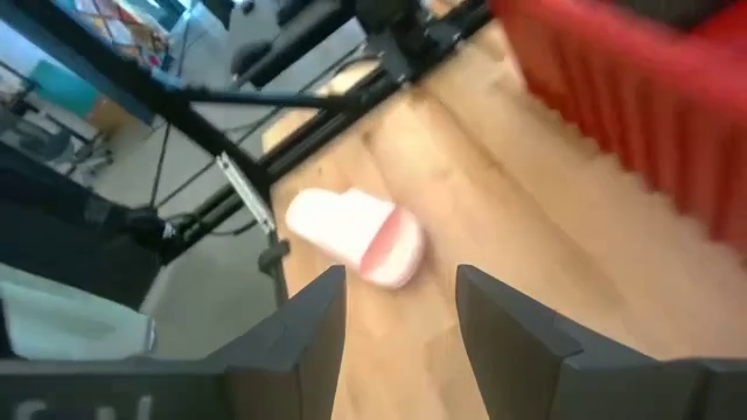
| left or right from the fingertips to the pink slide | Left |
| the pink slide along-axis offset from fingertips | 32 cm |
